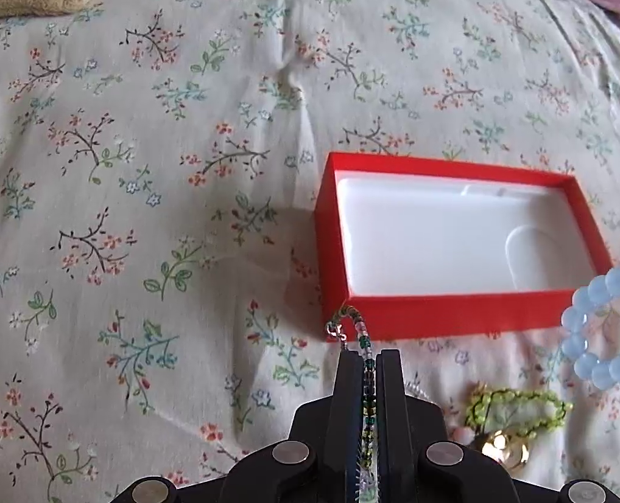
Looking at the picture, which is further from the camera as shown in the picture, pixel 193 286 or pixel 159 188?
pixel 159 188

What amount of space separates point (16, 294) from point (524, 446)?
1.062 ft

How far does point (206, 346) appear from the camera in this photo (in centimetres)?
23.5

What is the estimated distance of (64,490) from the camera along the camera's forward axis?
18.3 cm

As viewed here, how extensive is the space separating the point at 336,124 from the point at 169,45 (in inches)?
6.53

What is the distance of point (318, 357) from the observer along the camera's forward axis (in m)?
0.247

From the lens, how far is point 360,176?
26.1 cm

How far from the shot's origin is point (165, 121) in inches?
12.01

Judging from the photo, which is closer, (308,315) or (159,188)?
(308,315)

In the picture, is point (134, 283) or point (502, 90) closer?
point (134, 283)

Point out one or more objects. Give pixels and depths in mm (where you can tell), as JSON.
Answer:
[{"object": "open red box", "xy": [454, 319], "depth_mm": 235}, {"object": "green bracelet", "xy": [515, 407]}]

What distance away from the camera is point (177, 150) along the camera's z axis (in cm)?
29.6

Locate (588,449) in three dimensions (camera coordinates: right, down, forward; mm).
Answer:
(174, 131, 226)

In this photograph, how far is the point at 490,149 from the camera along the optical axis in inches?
13.37

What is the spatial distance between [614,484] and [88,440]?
1.030ft

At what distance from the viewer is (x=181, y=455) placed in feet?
0.672

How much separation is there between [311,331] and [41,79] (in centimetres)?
33.0

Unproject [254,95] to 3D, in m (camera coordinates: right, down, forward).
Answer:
(-0.045, -0.120, 0.332)
